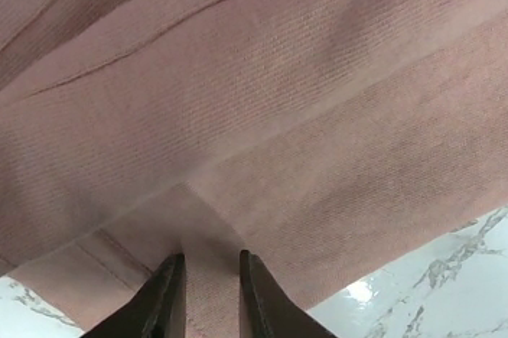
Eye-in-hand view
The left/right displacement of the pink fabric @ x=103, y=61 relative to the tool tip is 16 mm to the left.
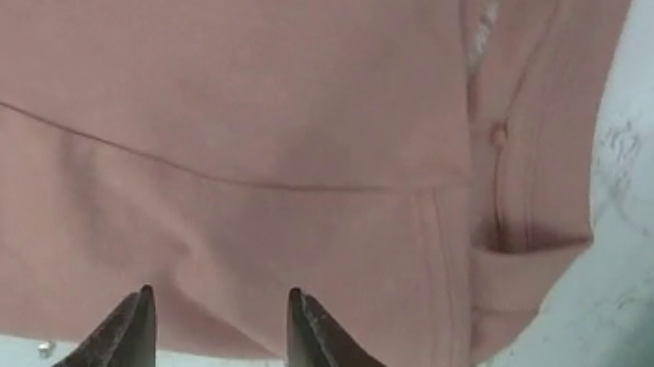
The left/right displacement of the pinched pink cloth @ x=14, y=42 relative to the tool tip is 56 mm to the left.
